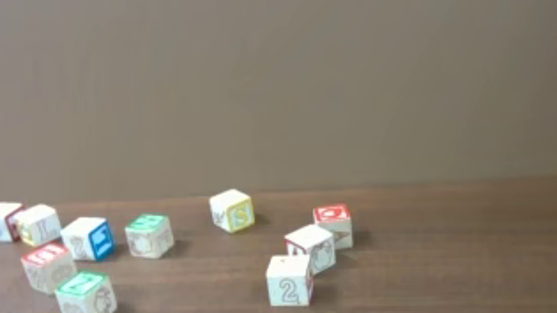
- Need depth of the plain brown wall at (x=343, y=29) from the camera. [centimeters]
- 56.8 centimeters
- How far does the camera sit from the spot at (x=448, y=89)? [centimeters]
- 57.3 centimeters
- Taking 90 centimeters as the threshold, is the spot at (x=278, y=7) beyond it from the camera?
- no
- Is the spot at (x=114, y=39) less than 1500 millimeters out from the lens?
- yes
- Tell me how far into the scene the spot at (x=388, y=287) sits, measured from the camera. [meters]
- 0.443 meters
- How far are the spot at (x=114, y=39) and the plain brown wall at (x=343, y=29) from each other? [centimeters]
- 23.1 centimeters
